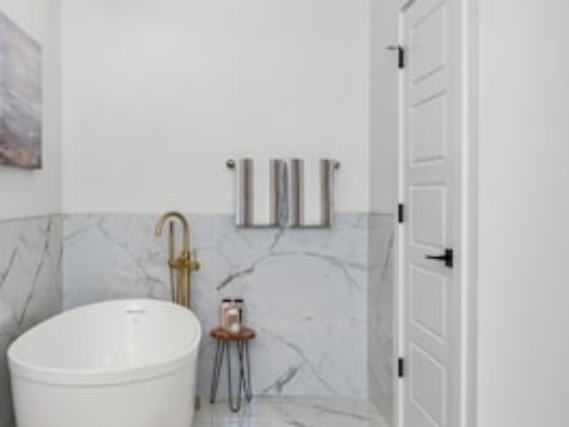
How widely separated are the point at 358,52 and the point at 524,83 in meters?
1.67

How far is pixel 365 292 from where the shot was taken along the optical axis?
3804mm

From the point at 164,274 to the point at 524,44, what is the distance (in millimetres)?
2240

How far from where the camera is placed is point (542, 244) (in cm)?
226

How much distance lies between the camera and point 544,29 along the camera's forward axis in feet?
7.34

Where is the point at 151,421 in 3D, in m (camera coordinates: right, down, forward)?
(-0.45, 0.70, 2.23)

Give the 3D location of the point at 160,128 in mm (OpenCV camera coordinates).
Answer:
(-706, -483, 3685)

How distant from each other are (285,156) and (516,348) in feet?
6.00

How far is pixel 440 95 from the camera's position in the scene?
8.75ft

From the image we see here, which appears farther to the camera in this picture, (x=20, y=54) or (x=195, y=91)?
(x=195, y=91)

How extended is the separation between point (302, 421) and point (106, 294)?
1259 mm

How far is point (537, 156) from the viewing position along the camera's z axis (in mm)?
2253

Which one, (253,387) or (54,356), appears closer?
(54,356)

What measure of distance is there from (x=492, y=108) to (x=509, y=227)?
39 cm

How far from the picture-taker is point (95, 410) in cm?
210

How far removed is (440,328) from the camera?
106 inches

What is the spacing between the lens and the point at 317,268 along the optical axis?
12.4 ft

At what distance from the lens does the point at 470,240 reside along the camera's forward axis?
2.31 meters

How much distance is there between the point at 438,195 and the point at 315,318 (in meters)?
1.33

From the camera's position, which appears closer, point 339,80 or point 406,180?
point 406,180

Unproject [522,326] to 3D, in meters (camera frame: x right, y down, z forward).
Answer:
(0.76, 0.36, 2.27)
